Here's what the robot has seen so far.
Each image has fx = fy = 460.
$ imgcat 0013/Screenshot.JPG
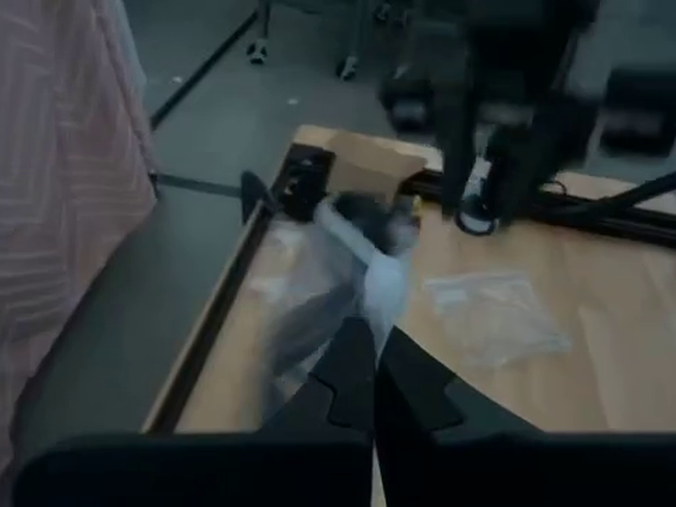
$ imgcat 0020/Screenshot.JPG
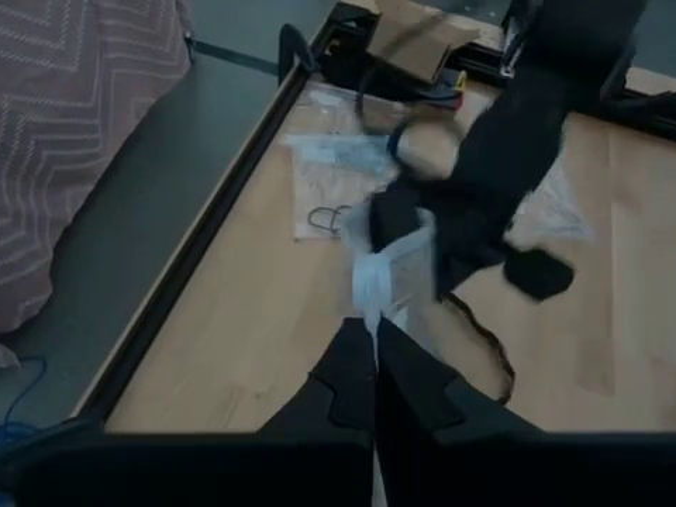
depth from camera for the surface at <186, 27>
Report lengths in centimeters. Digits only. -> 146.2
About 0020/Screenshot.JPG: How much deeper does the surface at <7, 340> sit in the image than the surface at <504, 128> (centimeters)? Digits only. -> 81.5
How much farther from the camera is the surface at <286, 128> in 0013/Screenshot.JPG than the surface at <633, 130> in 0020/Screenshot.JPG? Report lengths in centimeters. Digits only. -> 161.6
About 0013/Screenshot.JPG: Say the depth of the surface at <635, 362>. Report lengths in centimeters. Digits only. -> 58.9
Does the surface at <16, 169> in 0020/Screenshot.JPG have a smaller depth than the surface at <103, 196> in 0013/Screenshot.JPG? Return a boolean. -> True
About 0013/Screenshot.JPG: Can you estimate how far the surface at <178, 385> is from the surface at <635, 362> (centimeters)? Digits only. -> 57.1
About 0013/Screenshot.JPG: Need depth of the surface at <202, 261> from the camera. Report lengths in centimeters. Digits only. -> 160.1
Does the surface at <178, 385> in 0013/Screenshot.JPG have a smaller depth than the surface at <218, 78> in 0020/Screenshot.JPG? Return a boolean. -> True
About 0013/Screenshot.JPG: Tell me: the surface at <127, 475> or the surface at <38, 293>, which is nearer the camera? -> surface at <127, 475>
